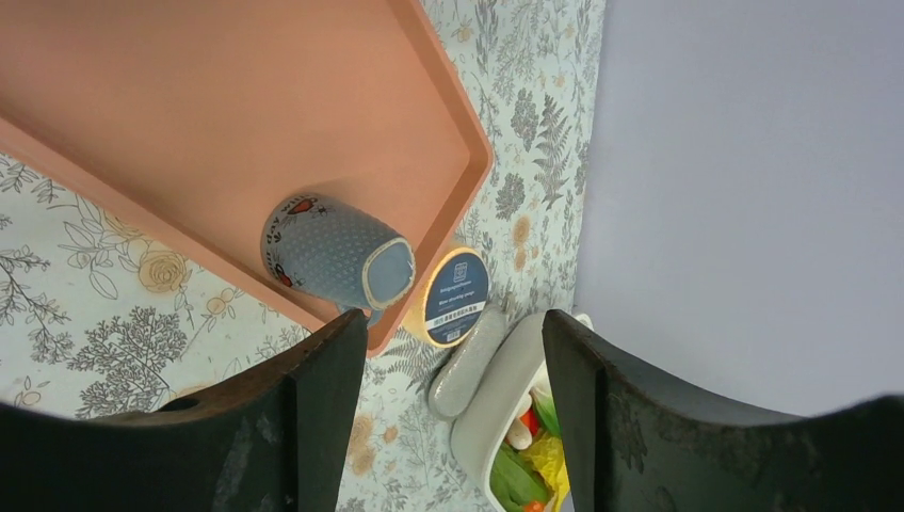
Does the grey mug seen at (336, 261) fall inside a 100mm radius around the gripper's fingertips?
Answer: no
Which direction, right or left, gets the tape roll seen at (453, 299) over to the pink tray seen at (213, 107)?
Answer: left
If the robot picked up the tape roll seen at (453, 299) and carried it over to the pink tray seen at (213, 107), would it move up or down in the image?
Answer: up
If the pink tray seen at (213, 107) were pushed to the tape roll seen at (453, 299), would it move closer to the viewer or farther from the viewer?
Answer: farther
